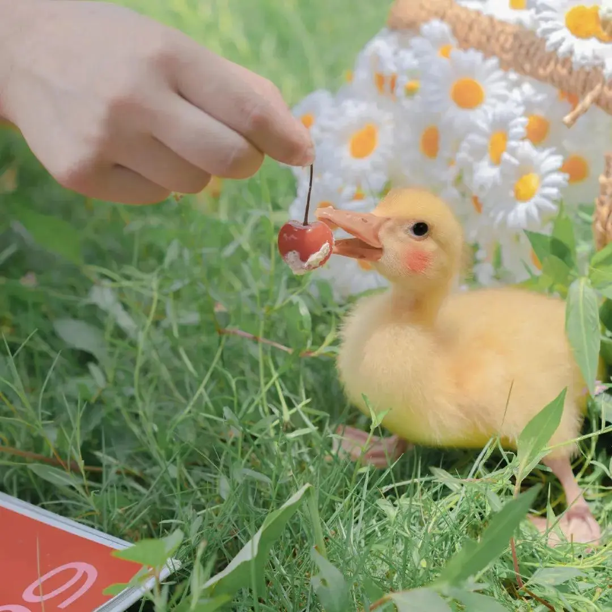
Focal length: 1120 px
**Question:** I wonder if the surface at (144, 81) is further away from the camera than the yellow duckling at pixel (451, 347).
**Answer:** nope

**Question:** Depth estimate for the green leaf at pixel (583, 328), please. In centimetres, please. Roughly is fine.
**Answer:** approx. 44 centimetres

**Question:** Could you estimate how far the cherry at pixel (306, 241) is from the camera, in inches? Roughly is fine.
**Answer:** approx. 17 inches

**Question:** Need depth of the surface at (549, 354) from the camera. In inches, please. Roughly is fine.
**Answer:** approx. 18 inches

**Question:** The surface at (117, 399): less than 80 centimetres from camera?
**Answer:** yep

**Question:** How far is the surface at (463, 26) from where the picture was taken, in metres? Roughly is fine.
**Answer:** approx. 0.57 metres

